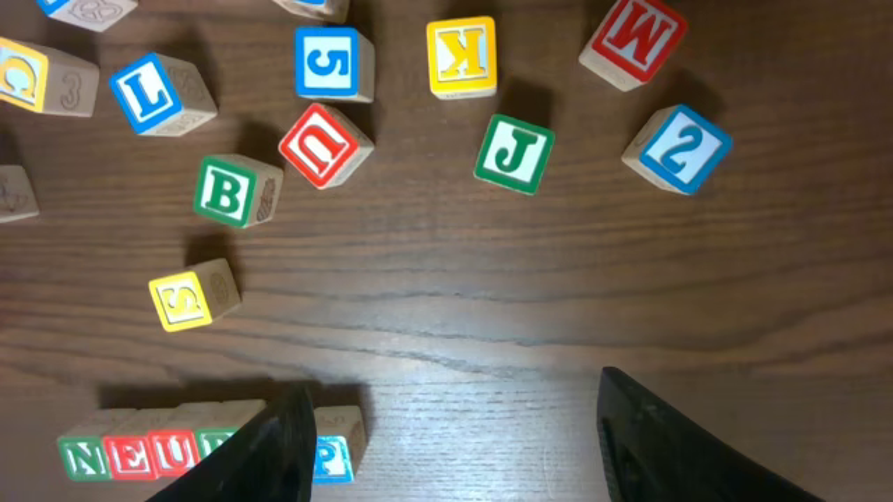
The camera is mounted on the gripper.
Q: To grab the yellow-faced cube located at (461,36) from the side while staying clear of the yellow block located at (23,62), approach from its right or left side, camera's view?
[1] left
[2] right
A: 2
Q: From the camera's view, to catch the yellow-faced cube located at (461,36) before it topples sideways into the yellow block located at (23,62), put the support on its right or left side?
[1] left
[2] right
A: 1
